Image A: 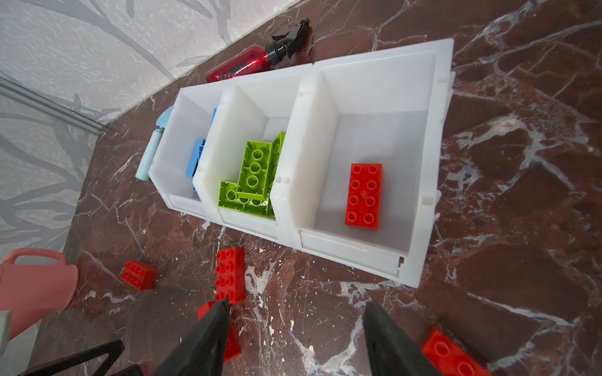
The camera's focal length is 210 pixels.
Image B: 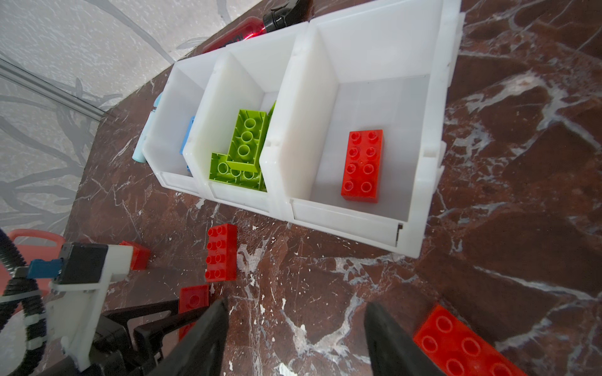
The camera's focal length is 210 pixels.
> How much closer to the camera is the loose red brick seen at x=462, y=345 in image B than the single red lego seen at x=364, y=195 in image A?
83 mm.
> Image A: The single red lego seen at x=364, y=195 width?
31 mm.
